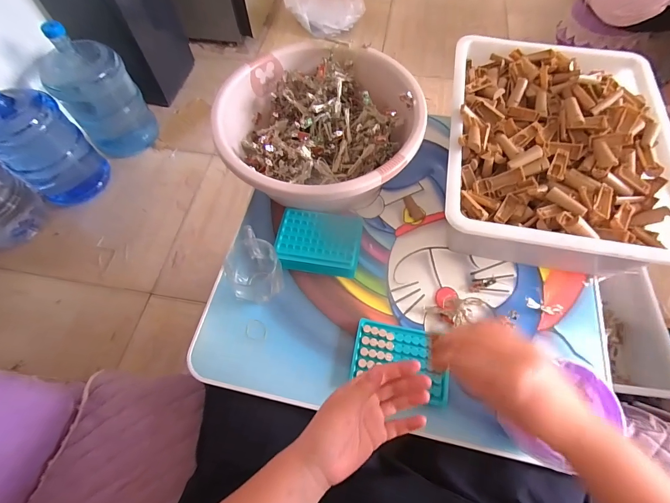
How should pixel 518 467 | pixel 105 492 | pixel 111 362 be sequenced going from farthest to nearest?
pixel 111 362 → pixel 105 492 → pixel 518 467

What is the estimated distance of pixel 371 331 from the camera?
487 millimetres

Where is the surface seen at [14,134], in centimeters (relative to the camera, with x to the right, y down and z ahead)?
(-97.0, -35.5, 101.4)

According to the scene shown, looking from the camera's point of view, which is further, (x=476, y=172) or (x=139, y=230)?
(x=139, y=230)

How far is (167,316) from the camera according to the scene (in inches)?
40.23

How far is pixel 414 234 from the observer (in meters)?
0.57

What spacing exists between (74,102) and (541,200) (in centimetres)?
151.1

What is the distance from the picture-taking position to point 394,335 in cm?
48.7

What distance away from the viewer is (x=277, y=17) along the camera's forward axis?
1.64 metres

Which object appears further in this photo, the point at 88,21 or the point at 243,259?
the point at 88,21

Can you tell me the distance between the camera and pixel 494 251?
0.55 m

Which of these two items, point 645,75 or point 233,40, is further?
point 233,40

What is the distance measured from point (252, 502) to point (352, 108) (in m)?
0.60

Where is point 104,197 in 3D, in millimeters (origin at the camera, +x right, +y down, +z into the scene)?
(-848, -198, 1234)

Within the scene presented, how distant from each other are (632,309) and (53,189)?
72.11 inches

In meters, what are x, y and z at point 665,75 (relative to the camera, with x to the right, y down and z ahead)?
(1.444, -0.767, 1.481)

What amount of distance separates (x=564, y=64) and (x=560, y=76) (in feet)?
0.06

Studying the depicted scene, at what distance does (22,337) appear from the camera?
108.1 centimetres

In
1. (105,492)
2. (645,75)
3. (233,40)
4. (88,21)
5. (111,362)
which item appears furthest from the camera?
(233,40)

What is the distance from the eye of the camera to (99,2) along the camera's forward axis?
1.10m

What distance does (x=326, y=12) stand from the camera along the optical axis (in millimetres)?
1621

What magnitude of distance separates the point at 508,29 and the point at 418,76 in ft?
1.97

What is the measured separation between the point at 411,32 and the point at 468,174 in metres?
1.53
